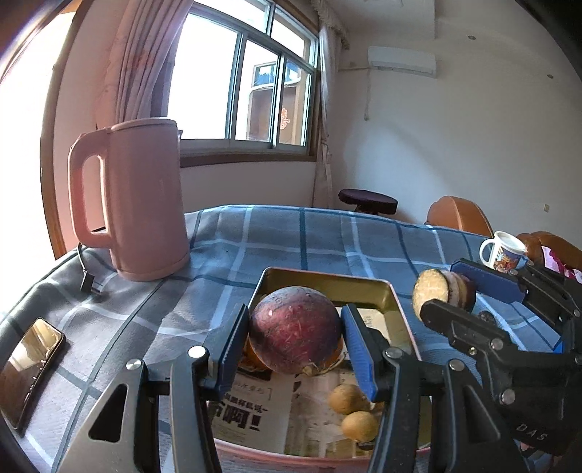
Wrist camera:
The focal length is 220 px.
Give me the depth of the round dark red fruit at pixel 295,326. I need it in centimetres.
10.0

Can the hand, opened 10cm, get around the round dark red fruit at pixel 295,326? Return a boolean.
true

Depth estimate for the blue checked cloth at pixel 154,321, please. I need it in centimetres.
20.7

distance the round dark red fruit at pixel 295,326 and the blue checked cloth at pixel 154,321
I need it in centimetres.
19.5

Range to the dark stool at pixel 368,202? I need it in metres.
2.028

